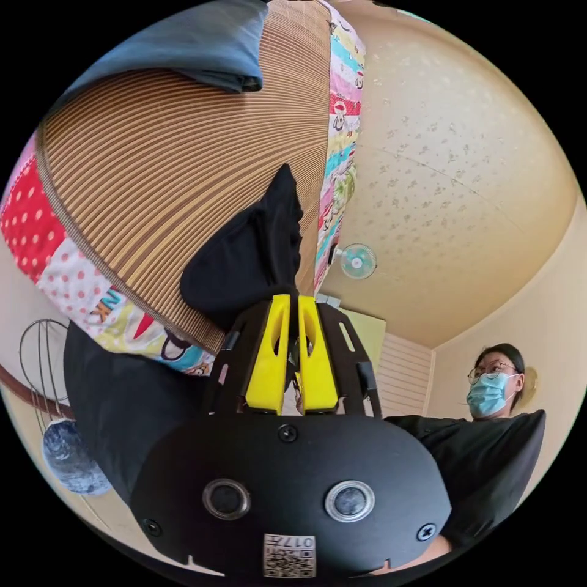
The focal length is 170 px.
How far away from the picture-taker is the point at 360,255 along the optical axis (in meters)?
1.386

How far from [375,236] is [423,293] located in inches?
36.19

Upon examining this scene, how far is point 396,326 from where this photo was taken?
2409 millimetres

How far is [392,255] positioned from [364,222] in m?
0.446

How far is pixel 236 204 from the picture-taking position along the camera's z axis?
0.253 metres

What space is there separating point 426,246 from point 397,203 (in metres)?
0.486

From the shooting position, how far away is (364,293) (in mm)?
2114

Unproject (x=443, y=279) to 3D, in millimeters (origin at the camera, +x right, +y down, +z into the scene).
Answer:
(1529, -206, 1384)

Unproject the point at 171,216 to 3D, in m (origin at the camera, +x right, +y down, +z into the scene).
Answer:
(-0.144, -0.097, 0.155)

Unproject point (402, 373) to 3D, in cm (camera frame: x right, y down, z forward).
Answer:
(172.2, 118.9, 233.2)

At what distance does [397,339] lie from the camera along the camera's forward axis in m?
2.617

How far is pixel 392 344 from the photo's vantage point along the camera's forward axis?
101.17 inches

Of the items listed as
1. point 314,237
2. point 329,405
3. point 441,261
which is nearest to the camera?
point 329,405

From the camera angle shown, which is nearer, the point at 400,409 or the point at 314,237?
the point at 314,237

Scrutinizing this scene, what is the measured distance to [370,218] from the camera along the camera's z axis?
1288 mm

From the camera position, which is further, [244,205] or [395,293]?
[395,293]

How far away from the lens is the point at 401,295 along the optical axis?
6.073 ft

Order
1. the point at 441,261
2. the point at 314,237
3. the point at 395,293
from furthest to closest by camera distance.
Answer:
the point at 395,293, the point at 441,261, the point at 314,237

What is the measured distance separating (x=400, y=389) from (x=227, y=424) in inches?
120.22

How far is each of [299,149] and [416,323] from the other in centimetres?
261.2

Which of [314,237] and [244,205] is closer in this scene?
[244,205]

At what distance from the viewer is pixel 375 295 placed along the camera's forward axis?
80.90 inches

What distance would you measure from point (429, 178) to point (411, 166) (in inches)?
6.15
